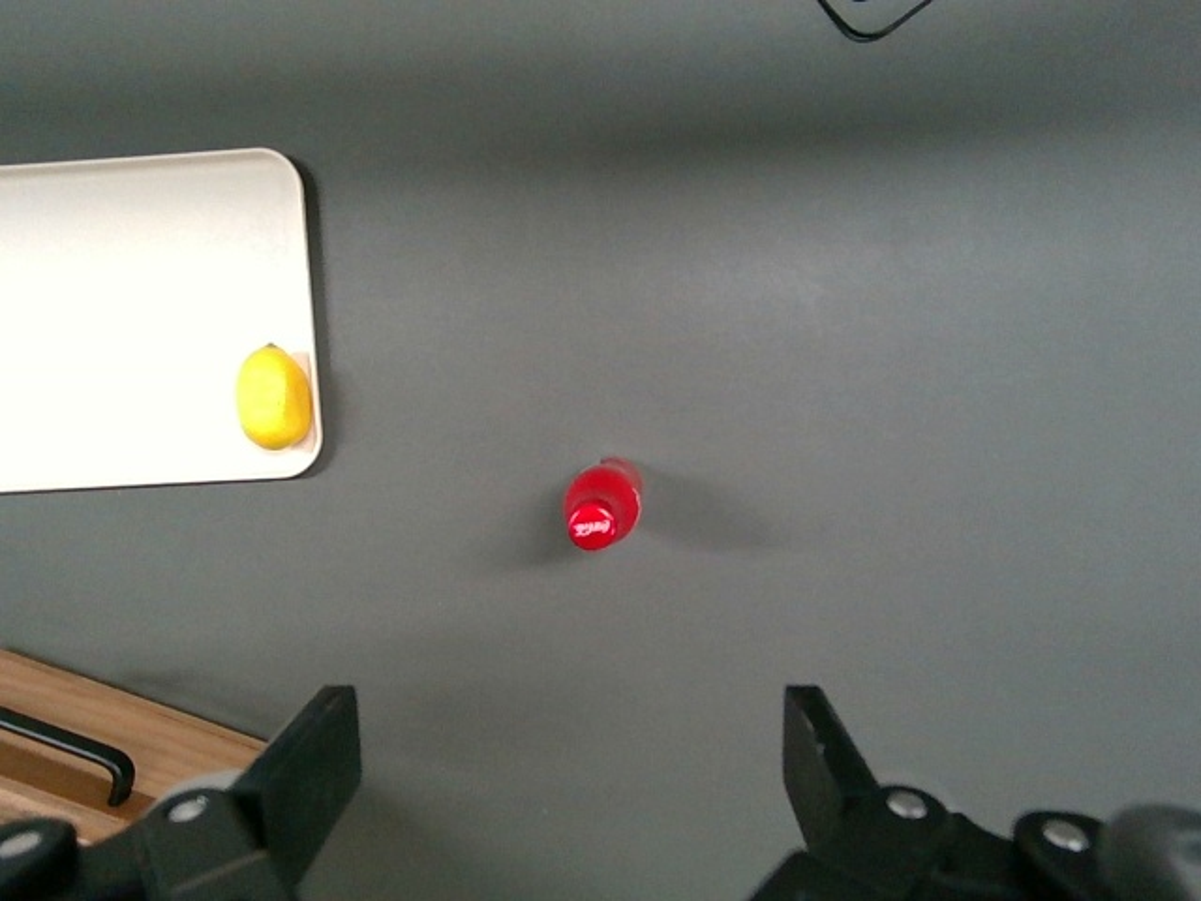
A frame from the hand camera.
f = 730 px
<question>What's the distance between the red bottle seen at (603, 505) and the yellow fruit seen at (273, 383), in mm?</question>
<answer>Roughly 302 millimetres in a straight line.</answer>
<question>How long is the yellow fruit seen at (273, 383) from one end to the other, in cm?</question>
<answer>Probably 8.2 centimetres.</answer>
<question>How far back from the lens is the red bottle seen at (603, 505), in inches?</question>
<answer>Somewhere near 17.1 inches.</answer>
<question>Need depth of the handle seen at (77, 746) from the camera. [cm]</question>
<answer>Close to 50.9 centimetres.</answer>
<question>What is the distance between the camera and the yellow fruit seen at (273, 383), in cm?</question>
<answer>Depth: 56.3 centimetres.</answer>
